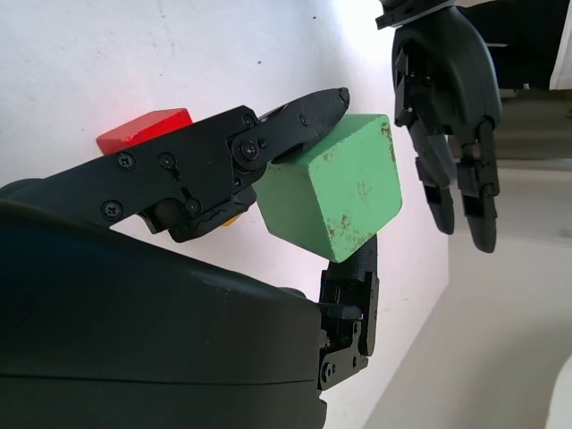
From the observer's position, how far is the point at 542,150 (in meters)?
2.162

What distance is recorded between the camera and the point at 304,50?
14.57 inches

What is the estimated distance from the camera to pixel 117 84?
235 mm

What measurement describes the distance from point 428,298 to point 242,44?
729 millimetres

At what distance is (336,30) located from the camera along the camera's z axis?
407mm

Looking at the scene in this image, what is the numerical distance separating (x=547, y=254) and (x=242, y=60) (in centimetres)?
141.5

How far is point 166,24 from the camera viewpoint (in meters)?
0.254

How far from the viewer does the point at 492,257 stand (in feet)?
4.330

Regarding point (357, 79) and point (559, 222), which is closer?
point (357, 79)

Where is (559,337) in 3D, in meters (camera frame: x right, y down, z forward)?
(0.764, 0.350, 1.001)

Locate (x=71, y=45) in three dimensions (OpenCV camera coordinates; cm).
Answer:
(-13.5, -10.4, 21.1)

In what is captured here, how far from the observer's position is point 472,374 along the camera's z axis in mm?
964

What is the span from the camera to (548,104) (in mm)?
2441

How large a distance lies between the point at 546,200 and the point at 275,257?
171.0 centimetres

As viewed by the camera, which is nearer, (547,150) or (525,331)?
(525,331)

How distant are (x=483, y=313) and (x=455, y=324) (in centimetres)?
10.6

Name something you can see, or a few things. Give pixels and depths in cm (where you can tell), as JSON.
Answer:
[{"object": "red block", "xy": [144, 130], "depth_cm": 21.1}, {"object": "green block", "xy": [332, 187]}]

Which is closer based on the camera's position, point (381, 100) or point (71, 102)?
point (71, 102)
